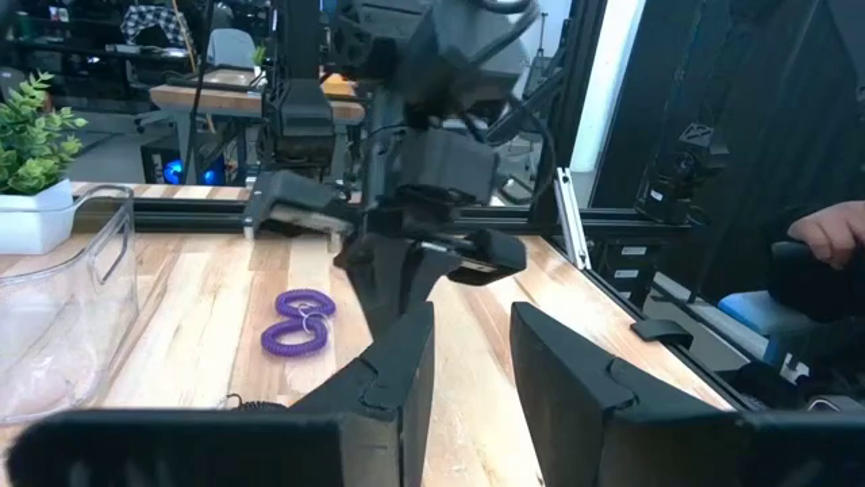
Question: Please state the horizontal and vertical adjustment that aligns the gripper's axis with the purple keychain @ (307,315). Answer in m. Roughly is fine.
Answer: In the gripper frame, pointing the fingers straight at the purple keychain @ (307,315) calls for a shift of 0.13 metres to the left and 0.14 metres down.

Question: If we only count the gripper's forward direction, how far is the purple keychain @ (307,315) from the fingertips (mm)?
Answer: 266 millimetres or so.

